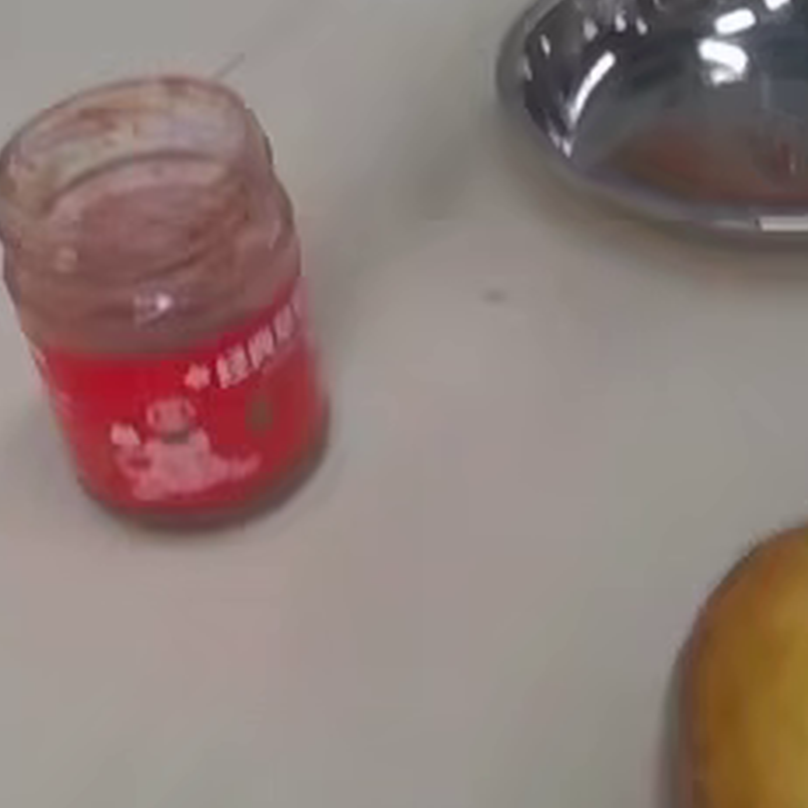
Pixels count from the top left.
The real width of the jar at pixel (x=141, y=211) is roughly 5 centimetres.
The span of the jar at pixel (x=141, y=211) along its longest direction is 9 centimetres.
The estimated depth of the jar at pixel (x=141, y=211) from the camera is 25 centimetres.
